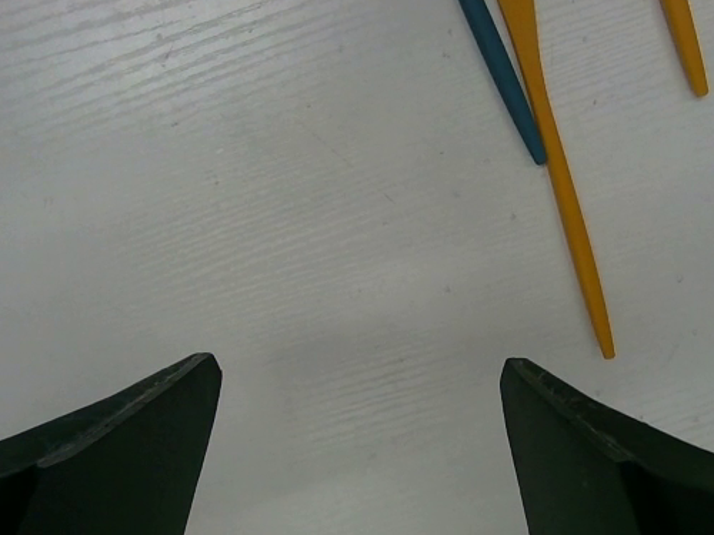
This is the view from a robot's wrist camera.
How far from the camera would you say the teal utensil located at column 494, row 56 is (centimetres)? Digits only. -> 21.1
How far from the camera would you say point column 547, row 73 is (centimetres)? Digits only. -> 21.4
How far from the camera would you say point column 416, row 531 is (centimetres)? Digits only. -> 25.2
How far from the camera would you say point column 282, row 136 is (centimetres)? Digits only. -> 21.9
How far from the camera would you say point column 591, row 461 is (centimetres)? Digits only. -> 8.5
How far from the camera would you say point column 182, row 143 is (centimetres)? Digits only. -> 22.0
